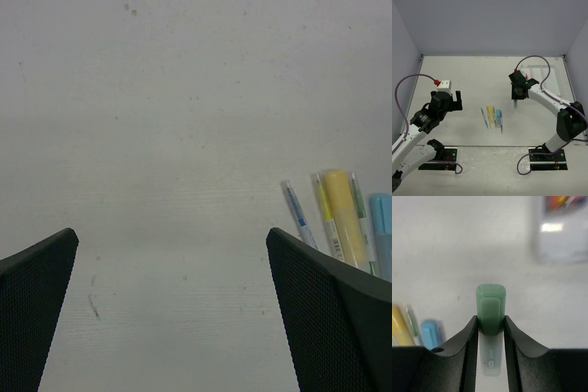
the blue marker at (x=388, y=236) depth value: 355 mm
the spot at pixel (x=24, y=13) → the blue marker at (x=388, y=236) length: 481 mm
est. distance the spot at pixel (x=304, y=95) to the spot at pixel (x=207, y=131): 125 mm
measured depth of the spot at pixel (x=304, y=95): 379 mm
deeper object, the spot at pixel (x=329, y=112) vs the spot at pixel (x=242, y=378): The spot at pixel (x=329, y=112)
depth at the spot at pixel (x=24, y=13): 355 mm
depth at the spot at pixel (x=207, y=131): 359 mm
the spot at pixel (x=27, y=72) camera depth: 345 mm
